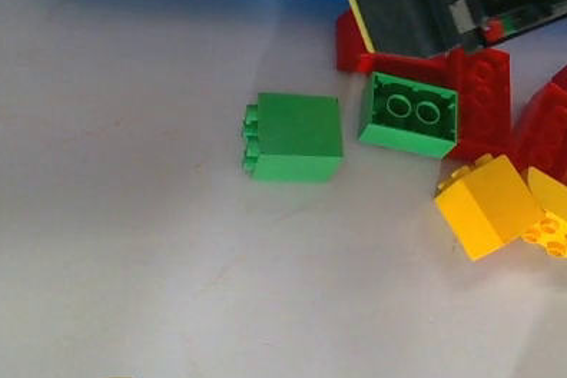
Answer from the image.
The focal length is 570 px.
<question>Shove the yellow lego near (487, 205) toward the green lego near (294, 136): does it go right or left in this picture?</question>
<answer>left</answer>
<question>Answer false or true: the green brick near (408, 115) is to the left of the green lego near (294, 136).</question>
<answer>false</answer>
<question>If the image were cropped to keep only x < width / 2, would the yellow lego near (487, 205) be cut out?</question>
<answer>yes</answer>
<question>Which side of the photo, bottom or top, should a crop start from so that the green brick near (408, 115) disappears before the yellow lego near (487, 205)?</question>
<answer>top</answer>
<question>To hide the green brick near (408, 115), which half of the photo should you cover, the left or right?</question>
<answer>right</answer>
